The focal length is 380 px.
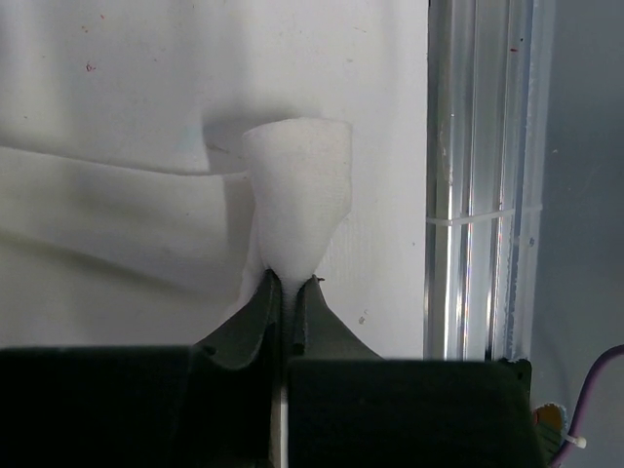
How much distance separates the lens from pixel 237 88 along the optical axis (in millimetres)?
152

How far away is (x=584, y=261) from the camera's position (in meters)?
0.302

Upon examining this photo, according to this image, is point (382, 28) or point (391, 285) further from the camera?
point (391, 285)

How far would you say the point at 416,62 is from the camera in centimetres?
19.5

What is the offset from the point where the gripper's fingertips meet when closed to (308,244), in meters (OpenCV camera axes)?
(0.005, -0.015, -0.014)

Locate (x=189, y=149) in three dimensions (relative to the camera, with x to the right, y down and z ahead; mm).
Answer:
(-46, -33, 146)

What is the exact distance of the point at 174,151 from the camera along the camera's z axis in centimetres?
14.3

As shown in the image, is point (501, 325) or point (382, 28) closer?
point (382, 28)

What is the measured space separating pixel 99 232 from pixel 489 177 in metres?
0.212

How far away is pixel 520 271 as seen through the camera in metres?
0.257

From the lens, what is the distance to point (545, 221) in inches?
10.45

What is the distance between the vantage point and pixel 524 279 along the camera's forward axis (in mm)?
261

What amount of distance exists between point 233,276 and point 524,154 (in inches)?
7.95

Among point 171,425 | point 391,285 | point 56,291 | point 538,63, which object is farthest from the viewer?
point 538,63

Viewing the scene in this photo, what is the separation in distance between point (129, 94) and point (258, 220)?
6.4 cm

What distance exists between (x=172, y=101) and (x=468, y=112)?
162 mm

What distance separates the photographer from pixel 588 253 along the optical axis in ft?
0.996

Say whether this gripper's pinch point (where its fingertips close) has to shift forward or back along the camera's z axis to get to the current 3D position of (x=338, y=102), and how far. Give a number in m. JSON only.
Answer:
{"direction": "forward", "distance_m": 0.026}

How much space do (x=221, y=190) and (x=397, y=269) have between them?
10.5cm

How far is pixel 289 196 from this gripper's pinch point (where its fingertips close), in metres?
0.036

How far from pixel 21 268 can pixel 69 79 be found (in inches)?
2.54

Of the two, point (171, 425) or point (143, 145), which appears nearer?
point (171, 425)

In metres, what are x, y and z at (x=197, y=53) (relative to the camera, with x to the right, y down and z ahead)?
(-0.043, -0.069, 0.143)

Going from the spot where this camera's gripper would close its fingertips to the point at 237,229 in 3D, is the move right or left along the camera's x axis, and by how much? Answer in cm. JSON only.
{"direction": "left", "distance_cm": 2.5}

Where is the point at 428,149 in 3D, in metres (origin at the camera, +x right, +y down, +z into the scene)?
(0.064, -0.047, 0.208)

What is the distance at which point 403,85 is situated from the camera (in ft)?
0.632

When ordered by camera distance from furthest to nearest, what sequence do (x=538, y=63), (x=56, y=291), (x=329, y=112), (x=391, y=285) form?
(x=538, y=63)
(x=391, y=285)
(x=329, y=112)
(x=56, y=291)
